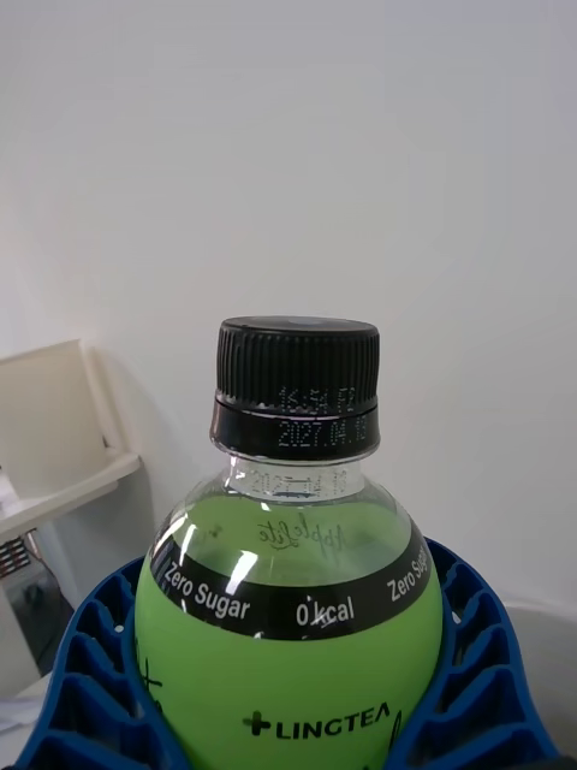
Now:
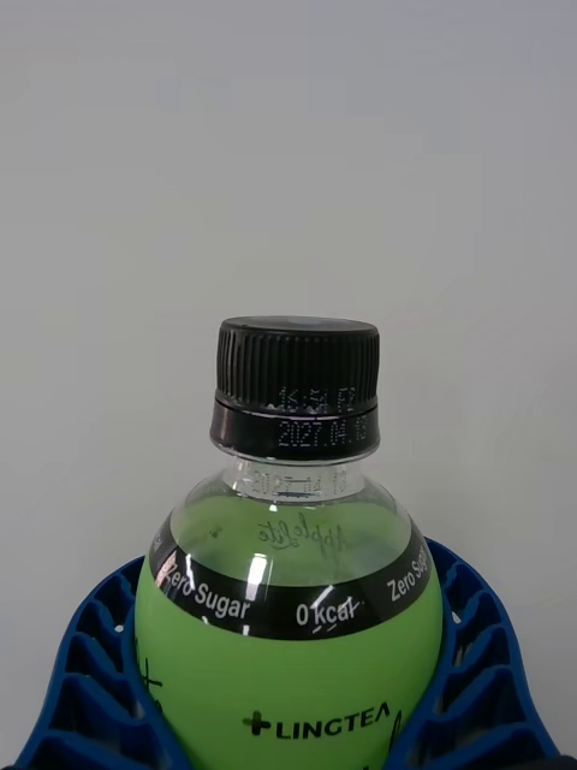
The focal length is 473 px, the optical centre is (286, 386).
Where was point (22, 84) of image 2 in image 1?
out of view
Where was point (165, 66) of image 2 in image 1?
out of view
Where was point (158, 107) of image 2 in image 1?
out of view
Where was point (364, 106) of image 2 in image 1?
out of view
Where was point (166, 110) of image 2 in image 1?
out of view
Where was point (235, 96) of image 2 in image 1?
out of view
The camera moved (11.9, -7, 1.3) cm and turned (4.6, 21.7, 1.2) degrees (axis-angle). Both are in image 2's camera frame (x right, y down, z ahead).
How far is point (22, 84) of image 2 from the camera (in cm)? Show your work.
Match in image 1: out of view, so can't triangulate
Depth by eye: about 30.7 cm
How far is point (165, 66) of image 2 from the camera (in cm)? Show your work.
Match in image 1: out of view, so can't triangulate
Depth by eye: about 29.6 cm
